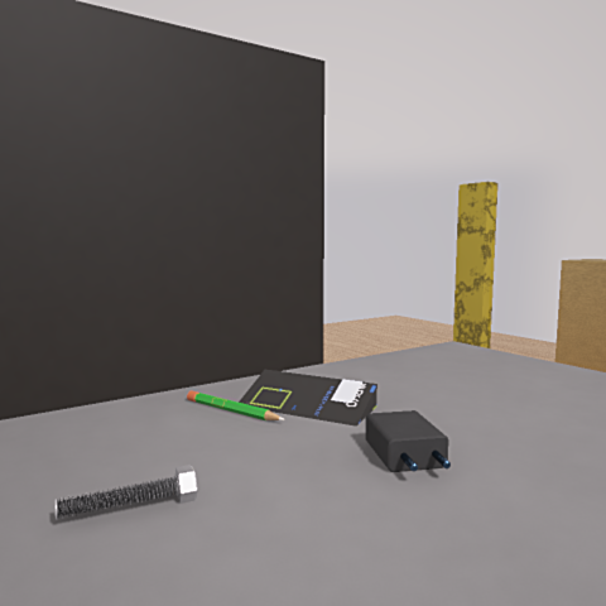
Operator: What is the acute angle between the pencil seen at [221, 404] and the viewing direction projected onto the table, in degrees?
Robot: ~55 deg.
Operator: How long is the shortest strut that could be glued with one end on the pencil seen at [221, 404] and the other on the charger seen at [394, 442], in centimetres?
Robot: ~6.3 centimeters.
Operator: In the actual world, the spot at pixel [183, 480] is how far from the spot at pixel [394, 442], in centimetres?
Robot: ~11.7 centimeters.
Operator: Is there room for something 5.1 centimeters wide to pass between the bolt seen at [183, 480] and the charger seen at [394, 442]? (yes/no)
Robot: Yes.
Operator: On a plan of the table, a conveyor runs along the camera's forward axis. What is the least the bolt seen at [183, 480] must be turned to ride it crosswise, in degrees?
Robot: ~24 deg.
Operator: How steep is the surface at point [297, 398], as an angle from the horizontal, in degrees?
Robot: ~22 deg.
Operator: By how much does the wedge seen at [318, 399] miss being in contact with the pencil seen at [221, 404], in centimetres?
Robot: ~0.8 centimeters.
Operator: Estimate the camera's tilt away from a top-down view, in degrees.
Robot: ~83 deg.
